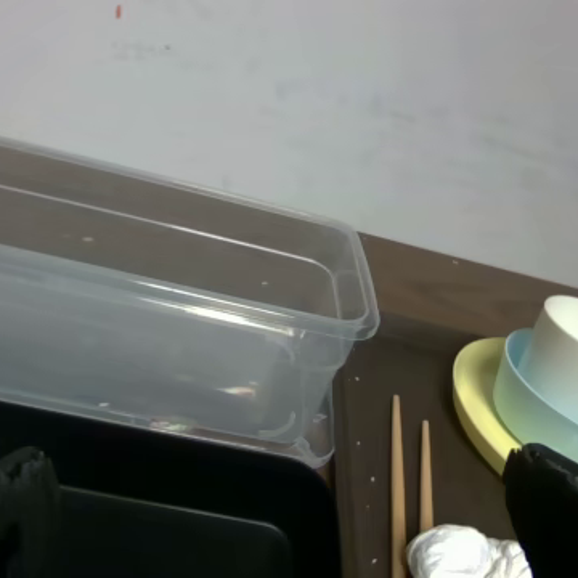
how far from the white napkin @ (451, 553) are the gripper tips right now
=> I estimate 190 mm.
